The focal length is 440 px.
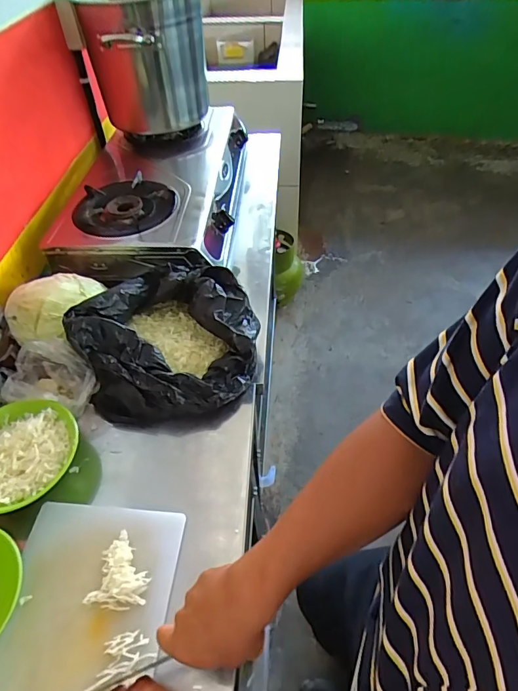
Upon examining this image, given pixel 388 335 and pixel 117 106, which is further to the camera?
pixel 388 335

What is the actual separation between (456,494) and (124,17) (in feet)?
3.36

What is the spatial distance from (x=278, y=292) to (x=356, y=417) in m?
0.61

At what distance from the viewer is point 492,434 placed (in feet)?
0.88

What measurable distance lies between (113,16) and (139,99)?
0.17 m

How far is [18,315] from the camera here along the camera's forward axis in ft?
2.39

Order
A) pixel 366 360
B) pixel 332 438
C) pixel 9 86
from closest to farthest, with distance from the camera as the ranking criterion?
pixel 9 86 < pixel 332 438 < pixel 366 360

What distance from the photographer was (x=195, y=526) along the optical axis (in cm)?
60.0

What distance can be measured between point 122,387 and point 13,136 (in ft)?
1.87

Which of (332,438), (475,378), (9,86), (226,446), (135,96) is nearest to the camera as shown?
(475,378)

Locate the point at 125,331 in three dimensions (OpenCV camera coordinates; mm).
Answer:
(-214, -23, 702)

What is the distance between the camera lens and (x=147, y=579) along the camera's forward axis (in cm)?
54.8

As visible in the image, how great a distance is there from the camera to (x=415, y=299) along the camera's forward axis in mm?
1950

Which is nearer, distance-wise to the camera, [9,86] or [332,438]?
[9,86]

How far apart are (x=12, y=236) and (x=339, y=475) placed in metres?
0.83

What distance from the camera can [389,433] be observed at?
0.39 metres

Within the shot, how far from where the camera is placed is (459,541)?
28.6 centimetres

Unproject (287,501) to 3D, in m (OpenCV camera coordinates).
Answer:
(0.092, 0.502, 1.403)

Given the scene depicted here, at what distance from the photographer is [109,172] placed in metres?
1.15

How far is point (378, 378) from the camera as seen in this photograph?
1.68 m

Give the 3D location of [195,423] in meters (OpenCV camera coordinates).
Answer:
(-0.104, 0.127, 0.710)

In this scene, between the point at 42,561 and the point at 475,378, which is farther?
the point at 42,561

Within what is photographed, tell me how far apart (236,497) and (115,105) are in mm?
939
